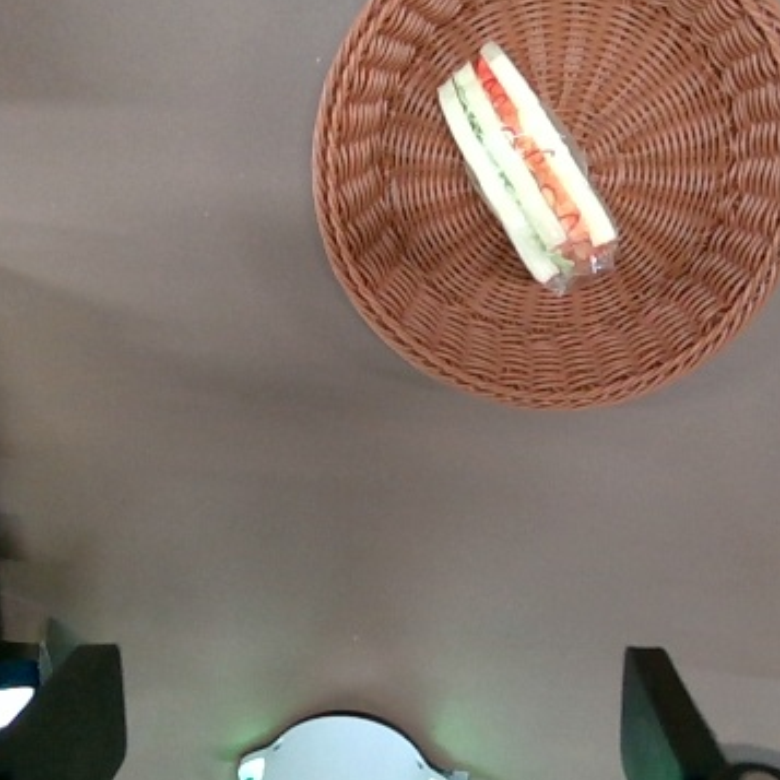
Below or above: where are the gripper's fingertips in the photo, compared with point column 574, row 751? Above.
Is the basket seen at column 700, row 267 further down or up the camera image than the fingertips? Up.
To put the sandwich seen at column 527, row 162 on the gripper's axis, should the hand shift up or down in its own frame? Up.
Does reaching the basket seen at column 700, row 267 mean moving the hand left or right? Right.
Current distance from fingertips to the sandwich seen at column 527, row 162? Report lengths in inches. 14 inches.
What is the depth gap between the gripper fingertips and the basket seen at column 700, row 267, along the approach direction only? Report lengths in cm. 40 centimetres.
